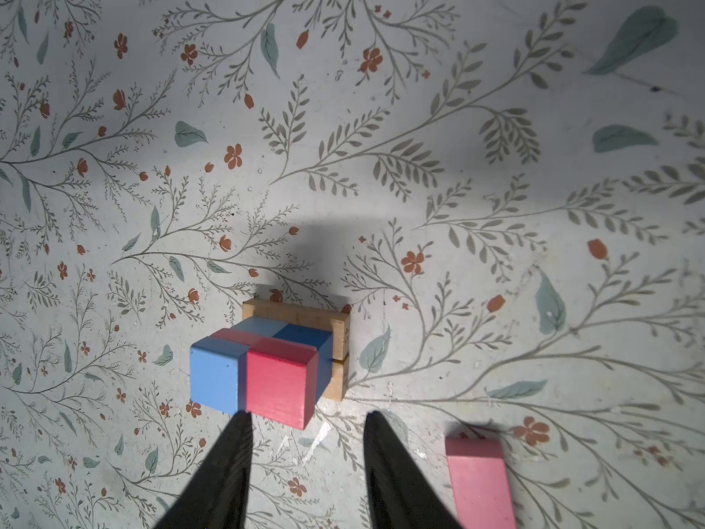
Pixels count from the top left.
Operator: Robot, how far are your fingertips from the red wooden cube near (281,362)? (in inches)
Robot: 1.9 inches
